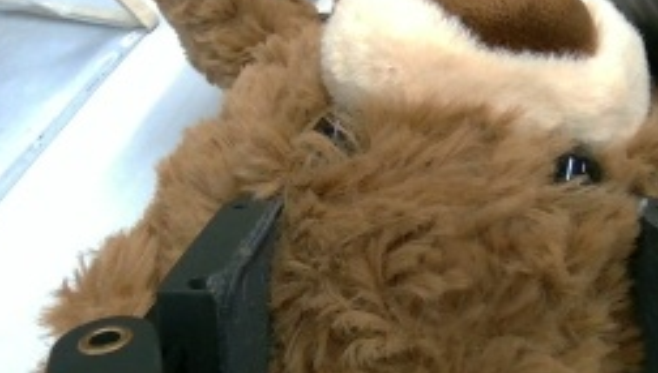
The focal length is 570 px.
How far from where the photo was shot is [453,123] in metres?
0.089

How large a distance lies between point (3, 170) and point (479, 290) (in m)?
0.235

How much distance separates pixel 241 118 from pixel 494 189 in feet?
0.157

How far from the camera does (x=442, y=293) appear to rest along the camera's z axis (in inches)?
3.19

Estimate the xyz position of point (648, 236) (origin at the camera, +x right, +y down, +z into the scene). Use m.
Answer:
(0.049, 0.008, 0.081)

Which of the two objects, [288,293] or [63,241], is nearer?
[288,293]

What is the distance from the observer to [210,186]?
3.95 inches

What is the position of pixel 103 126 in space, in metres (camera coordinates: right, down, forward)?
(-0.099, -0.027, 0.266)

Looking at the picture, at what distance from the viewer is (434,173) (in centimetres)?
8.6

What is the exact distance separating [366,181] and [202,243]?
2.6 centimetres

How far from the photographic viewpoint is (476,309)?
81 millimetres

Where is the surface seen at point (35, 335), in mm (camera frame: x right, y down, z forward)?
(-98, 50, 203)

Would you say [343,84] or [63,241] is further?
[63,241]

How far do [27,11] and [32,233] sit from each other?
15.7 cm

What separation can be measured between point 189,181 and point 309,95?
0.086 feet

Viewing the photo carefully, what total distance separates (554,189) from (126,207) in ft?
0.617

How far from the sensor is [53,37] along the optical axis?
311 millimetres

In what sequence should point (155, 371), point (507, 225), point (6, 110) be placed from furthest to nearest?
point (6, 110) → point (507, 225) → point (155, 371)

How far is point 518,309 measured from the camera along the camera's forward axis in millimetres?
82

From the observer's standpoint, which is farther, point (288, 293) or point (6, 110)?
point (6, 110)

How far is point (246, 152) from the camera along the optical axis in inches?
3.82

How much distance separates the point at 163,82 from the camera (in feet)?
0.920

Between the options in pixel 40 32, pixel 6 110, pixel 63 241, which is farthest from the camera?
pixel 40 32
